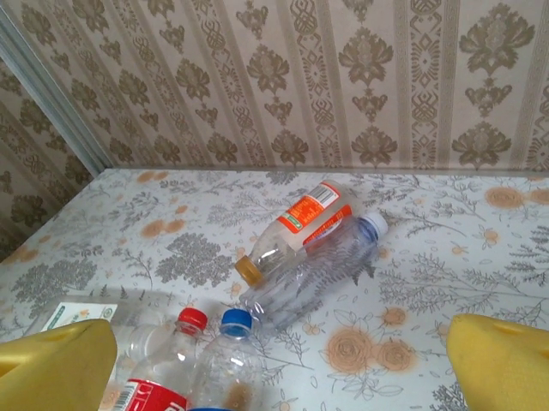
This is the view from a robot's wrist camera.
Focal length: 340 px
> To guard the orange bottle at (309,218) against a sideways collision with the red bottle at (163,377), on which side of the orange bottle at (309,218) should a bumper go, right or left?
left
> Compared with the orange bottle at (309,218), does the red bottle at (163,377) have more room between it and the photo's bottom edge?
no
> Would turning the camera to the right make the red bottle at (163,377) drift toward the edge of the frame?
yes
> Discarding the one that sits lower in the picture, which of the red bottle at (163,377) or the orange bottle at (309,218) is kept?
the orange bottle
